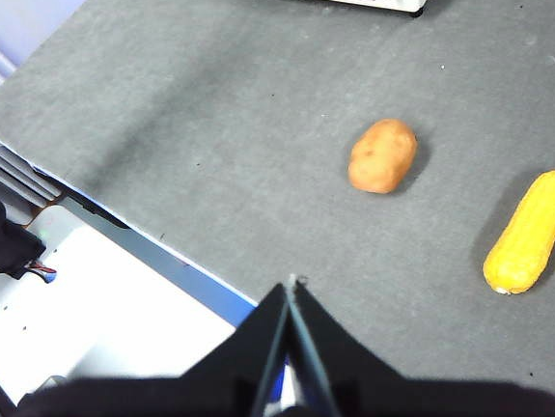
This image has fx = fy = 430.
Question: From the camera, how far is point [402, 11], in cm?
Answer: Around 60.5 cm

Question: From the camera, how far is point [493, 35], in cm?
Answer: Around 53.8 cm

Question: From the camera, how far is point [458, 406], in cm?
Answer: Around 5.4 cm

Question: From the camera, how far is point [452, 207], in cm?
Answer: Around 44.7 cm

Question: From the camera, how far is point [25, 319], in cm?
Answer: Around 54.1 cm

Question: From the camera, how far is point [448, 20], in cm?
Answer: Around 57.2 cm

